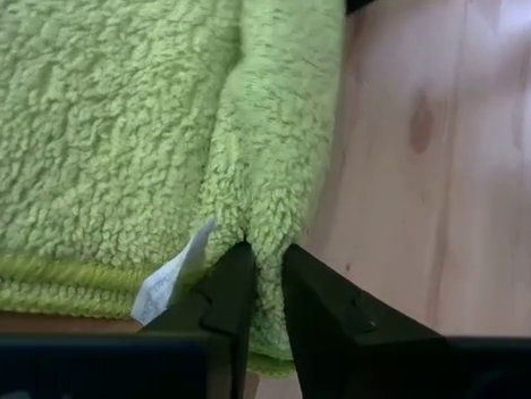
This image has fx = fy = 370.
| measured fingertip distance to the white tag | 32 millimeters |
